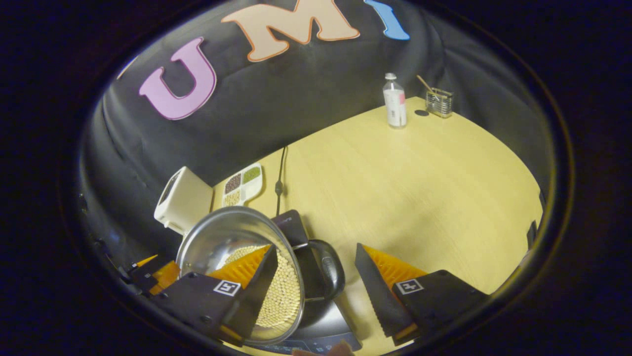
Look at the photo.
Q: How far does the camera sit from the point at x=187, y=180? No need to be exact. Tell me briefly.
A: In this image, the depth of the point at x=187, y=180 is roughly 14 in.
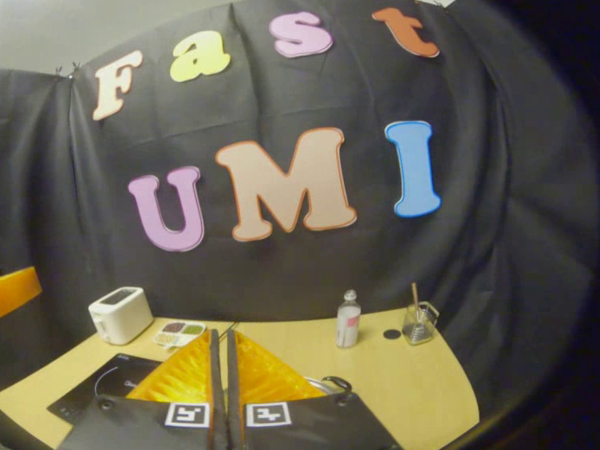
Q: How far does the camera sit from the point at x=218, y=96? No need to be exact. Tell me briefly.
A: In this image, the depth of the point at x=218, y=96 is roughly 26 in.
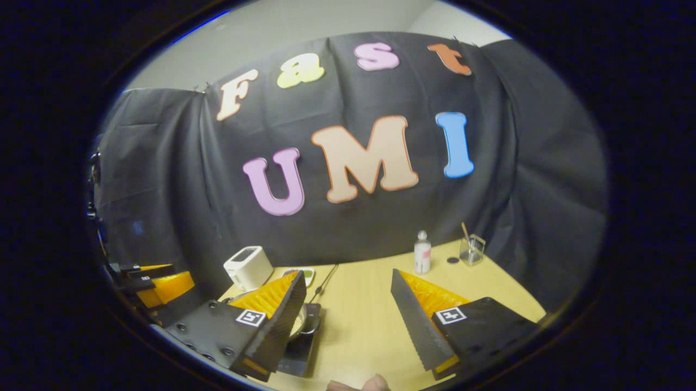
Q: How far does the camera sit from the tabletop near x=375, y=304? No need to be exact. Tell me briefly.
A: In this image, the depth of the tabletop near x=375, y=304 is roughly 19 in.
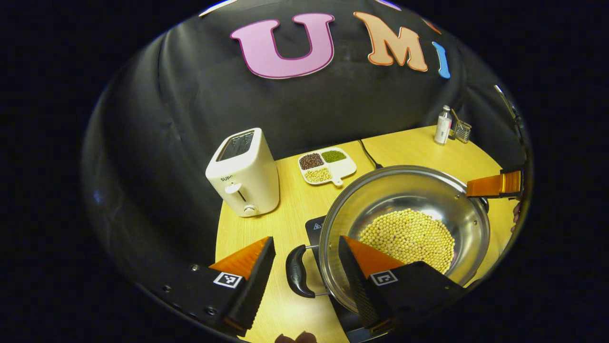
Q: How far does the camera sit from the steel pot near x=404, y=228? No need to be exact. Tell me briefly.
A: In this image, the depth of the steel pot near x=404, y=228 is roughly 7 in.
